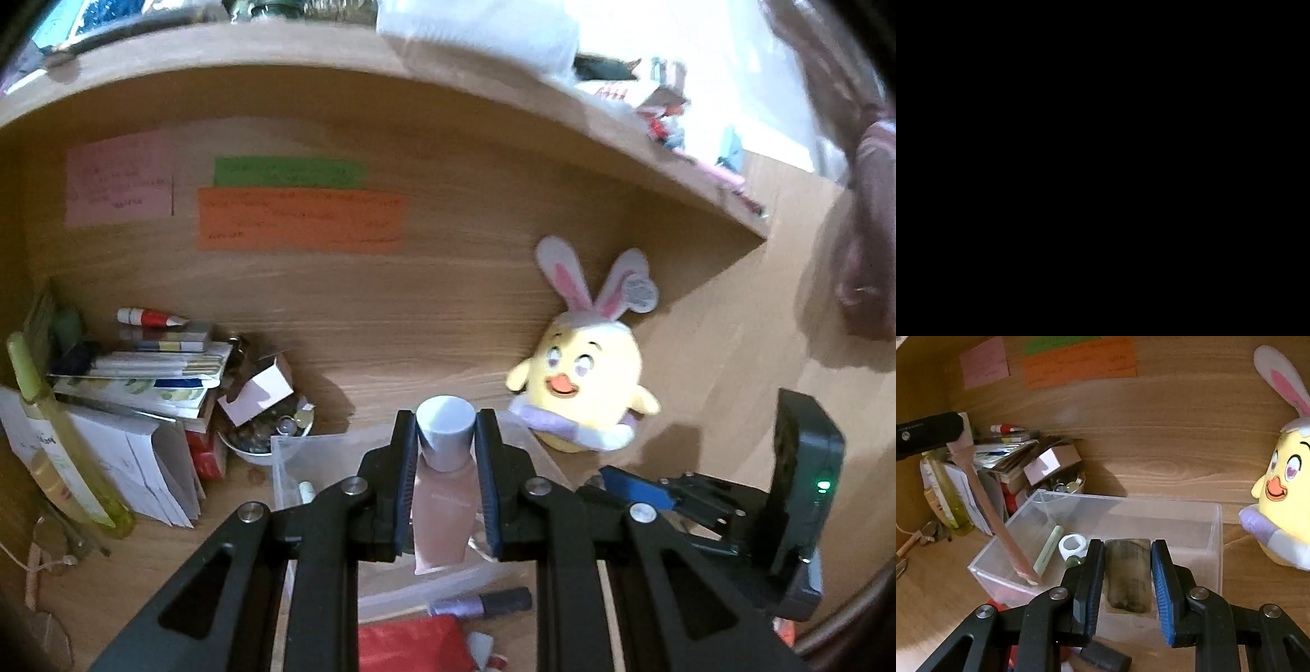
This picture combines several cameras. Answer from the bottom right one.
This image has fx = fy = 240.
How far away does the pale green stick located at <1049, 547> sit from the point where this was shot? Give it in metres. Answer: 0.343
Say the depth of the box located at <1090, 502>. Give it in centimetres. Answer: 32.9
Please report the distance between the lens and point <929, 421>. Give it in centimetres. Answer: 11.0
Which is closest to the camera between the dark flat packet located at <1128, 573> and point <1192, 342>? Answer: dark flat packet located at <1128, 573>
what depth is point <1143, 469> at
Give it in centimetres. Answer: 40.0
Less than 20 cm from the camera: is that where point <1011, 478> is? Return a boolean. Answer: False
